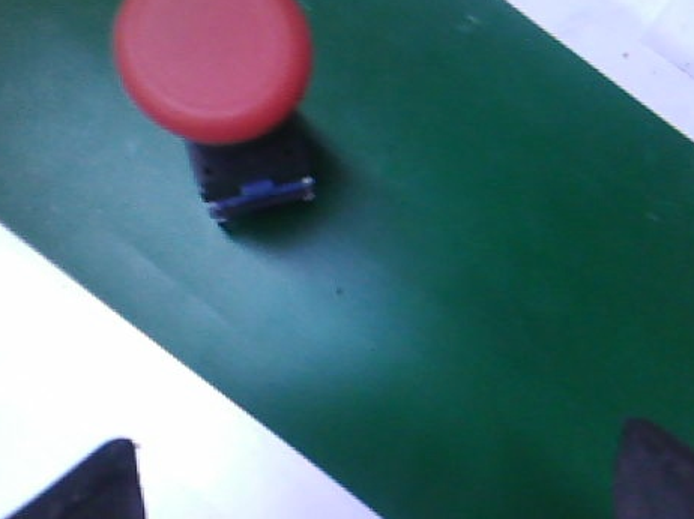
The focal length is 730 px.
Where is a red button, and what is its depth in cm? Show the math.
Position in the image: (212, 36)
Edges: (114, 48), (310, 48)
Apparent span = 310 - 114 = 196 px
Real span: about 3.6 cm
Depth = focal length * real span / apparent span = 730 * 3.6 / 196 = 13.4 cm
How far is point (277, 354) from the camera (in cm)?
21.1
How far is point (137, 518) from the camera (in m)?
0.111
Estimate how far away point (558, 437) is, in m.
0.214
